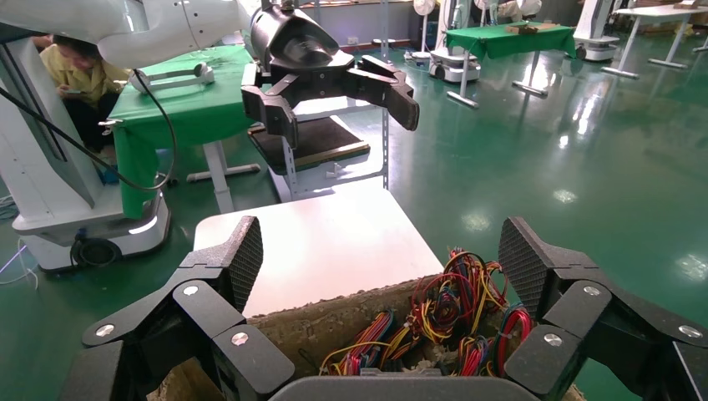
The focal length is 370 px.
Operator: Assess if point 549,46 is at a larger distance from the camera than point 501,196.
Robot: yes
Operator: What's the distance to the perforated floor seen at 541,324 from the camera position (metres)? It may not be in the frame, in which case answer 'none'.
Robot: none
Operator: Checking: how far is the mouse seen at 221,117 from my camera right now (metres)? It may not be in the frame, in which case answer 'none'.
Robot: none
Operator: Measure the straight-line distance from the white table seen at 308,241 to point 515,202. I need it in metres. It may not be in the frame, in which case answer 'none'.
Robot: 1.63 m
